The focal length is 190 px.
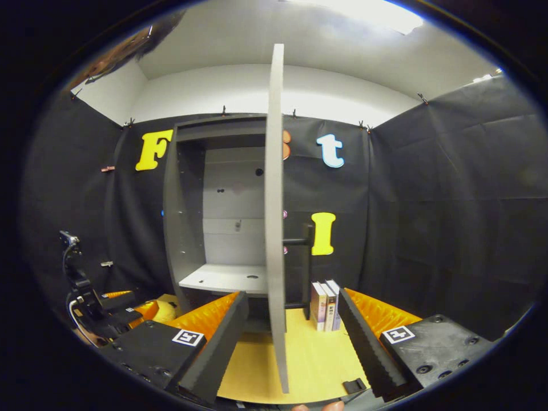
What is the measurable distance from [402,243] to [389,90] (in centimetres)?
185.4

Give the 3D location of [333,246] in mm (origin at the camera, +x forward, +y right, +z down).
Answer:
(1128, 388, 309)

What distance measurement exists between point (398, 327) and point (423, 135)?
1.132m

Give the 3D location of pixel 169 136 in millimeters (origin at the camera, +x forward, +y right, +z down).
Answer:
(979, -688, -505)

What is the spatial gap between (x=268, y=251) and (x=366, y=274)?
1204 millimetres

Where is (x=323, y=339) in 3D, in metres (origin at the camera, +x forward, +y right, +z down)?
(0.536, 0.183, 0.617)

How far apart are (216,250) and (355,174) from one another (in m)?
1.046

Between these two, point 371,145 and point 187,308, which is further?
point 371,145

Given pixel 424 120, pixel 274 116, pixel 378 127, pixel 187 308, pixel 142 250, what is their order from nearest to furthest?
pixel 274 116 < pixel 187 308 < pixel 424 120 < pixel 142 250 < pixel 378 127

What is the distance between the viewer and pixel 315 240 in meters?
1.123

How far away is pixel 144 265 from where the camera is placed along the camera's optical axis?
2.894 feet

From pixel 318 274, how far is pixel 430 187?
912mm

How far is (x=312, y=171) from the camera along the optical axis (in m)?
1.163

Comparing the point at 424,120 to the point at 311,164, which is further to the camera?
the point at 311,164

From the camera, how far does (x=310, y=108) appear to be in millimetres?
1252

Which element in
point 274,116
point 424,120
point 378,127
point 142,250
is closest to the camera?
point 274,116

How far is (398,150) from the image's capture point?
919 millimetres

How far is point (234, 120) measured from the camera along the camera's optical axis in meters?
0.536

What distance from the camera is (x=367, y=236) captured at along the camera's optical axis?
113.1 cm

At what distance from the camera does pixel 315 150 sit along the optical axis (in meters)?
1.184

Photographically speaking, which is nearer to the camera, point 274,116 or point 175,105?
point 274,116

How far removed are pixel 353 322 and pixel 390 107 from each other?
6.681 feet

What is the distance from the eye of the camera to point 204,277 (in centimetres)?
60.1
